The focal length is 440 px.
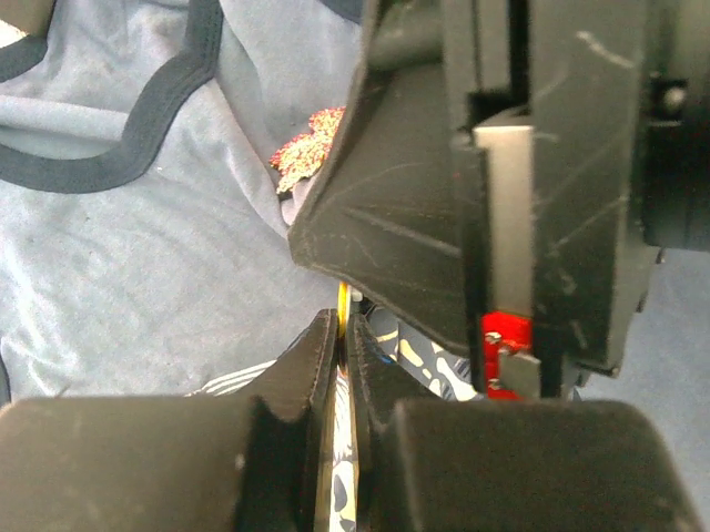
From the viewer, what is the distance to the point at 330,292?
0.594ft

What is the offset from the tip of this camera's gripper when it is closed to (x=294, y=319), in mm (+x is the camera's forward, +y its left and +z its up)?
(34, 20, -3)

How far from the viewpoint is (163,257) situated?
0.632 ft

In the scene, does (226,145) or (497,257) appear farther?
(226,145)

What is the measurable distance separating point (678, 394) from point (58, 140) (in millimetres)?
276

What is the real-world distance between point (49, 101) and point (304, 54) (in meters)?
0.12

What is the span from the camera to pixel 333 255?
12.9 cm

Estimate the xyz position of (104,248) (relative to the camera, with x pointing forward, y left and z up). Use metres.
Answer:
(0.197, 0.110, 0.010)

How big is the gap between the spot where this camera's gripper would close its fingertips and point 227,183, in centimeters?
7.5

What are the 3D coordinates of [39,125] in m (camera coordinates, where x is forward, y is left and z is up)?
(0.193, 0.138, 0.065)

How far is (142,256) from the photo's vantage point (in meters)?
0.19

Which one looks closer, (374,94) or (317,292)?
(374,94)

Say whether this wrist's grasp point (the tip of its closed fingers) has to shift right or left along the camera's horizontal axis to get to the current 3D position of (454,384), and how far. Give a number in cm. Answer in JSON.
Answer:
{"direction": "right", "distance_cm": 4.4}

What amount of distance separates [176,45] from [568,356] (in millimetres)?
201

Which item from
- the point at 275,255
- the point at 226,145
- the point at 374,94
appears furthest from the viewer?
the point at 275,255

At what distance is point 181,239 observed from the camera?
191 millimetres

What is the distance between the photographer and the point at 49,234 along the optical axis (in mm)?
200

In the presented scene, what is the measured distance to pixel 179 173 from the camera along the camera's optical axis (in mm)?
178

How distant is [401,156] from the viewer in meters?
0.10

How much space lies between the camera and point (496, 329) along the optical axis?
6.8 centimetres

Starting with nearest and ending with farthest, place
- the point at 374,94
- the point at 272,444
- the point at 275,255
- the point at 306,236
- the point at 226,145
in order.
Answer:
the point at 272,444, the point at 374,94, the point at 306,236, the point at 226,145, the point at 275,255

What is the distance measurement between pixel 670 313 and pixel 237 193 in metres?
0.17

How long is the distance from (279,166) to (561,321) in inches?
5.61

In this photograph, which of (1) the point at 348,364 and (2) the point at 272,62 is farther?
(2) the point at 272,62

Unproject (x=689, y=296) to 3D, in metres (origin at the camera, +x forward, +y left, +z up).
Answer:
(0.162, -0.129, -0.010)

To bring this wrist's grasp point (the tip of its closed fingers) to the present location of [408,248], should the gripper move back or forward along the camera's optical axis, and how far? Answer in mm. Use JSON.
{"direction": "back", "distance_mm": 46}

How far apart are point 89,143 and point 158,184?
1.33 inches
